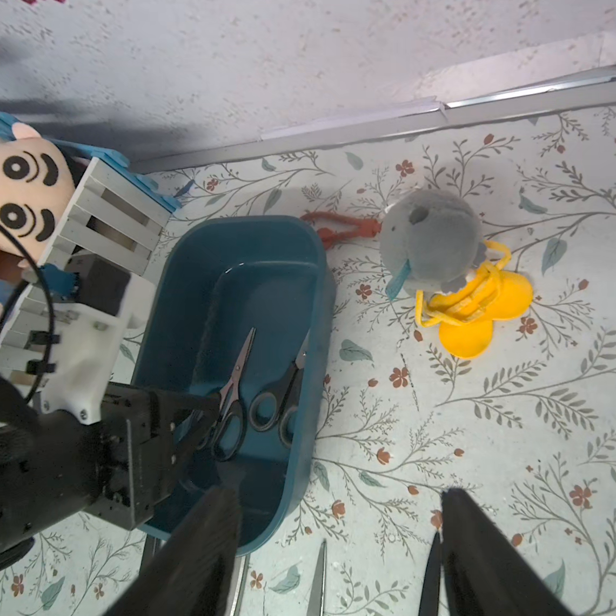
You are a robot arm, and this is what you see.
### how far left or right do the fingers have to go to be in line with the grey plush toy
Right 6.6 centimetres.

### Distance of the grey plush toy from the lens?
25.7 centimetres.

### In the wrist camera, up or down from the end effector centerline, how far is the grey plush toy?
Up 1.3 centimetres.

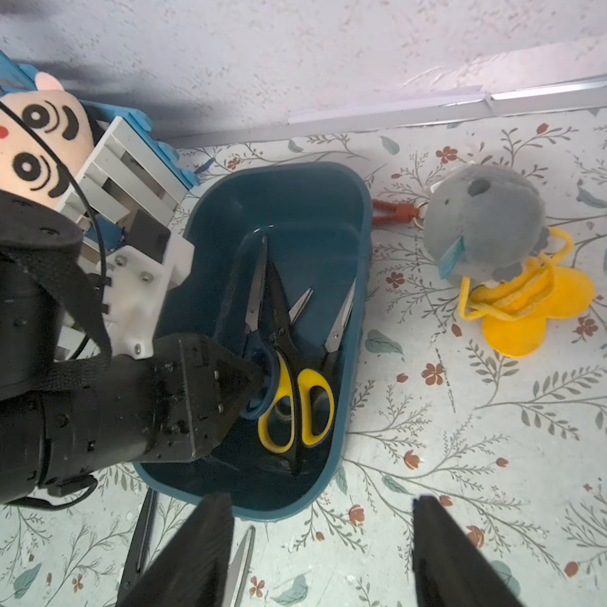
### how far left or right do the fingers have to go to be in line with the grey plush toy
Right 10.3 centimetres.

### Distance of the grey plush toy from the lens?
22.6 centimetres.

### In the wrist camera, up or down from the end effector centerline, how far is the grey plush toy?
Up 4.1 centimetres.

